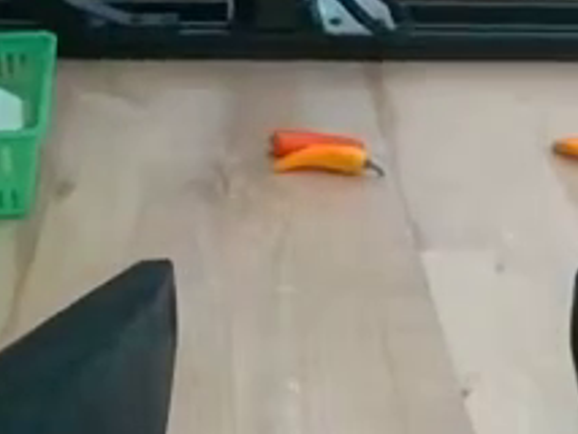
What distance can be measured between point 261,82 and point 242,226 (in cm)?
15.7

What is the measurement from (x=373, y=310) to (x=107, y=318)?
1.065 ft

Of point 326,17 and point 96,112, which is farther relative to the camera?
point 326,17

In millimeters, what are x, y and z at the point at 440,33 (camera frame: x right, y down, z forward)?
(107, -130, 611)

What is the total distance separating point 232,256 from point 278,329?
0.056m

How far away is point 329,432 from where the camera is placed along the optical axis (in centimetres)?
34.9

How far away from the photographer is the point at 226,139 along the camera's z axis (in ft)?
1.703

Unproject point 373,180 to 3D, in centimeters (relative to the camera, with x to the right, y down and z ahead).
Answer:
(4.7, -2.1, 49.1)

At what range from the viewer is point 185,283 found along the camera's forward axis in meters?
0.415

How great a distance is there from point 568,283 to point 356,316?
4.23 inches

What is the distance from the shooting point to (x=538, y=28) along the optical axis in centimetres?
62.1

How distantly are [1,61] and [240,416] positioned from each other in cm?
26.0

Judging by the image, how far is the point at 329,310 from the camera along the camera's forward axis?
40.4cm

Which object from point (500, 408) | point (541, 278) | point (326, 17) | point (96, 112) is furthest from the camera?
point (326, 17)

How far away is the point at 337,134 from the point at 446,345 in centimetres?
18.1

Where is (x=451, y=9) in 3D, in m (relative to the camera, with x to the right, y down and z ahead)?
(0.120, -0.154, 0.637)

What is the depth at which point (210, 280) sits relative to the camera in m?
0.418

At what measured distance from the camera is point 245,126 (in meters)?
0.532

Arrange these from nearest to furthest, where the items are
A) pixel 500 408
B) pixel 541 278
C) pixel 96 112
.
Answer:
pixel 500 408 → pixel 541 278 → pixel 96 112

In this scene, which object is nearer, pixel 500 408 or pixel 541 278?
pixel 500 408

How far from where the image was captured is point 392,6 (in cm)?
61.7

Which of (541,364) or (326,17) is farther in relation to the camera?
(326,17)

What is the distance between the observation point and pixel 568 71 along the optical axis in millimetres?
612
